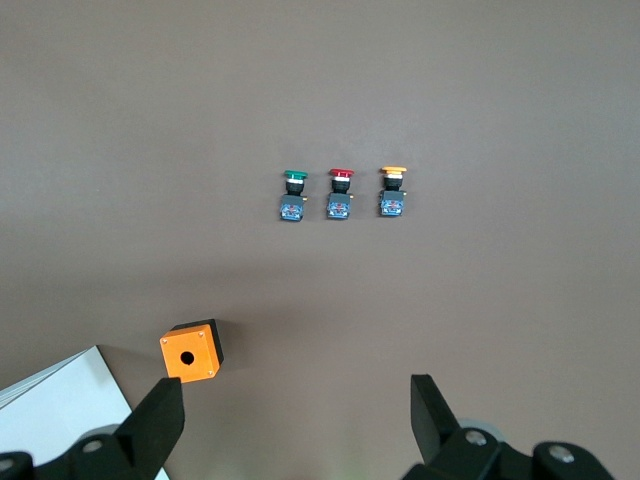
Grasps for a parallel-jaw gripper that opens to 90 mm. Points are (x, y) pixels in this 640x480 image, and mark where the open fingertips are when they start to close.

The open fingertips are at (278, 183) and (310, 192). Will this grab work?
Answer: Yes

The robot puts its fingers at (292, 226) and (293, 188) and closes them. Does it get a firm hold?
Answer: No

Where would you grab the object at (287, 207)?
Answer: [[277, 194], [310, 197]]

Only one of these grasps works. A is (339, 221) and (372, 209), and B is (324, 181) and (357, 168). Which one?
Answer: B

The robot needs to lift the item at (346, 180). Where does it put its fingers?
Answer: [[323, 192], [355, 194]]

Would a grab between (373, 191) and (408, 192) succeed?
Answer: Yes

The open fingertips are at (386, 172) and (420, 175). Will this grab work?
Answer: No

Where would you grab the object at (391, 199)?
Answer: [[374, 189], [408, 192]]

